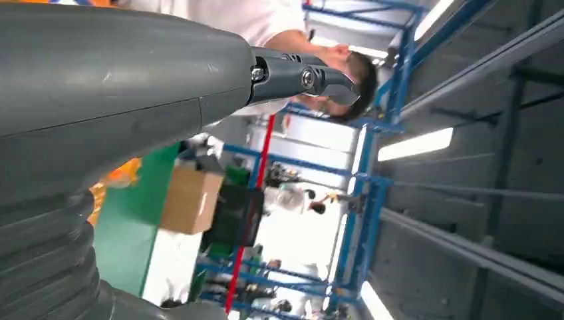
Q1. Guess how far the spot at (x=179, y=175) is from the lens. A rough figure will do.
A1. Estimated at 95 cm.

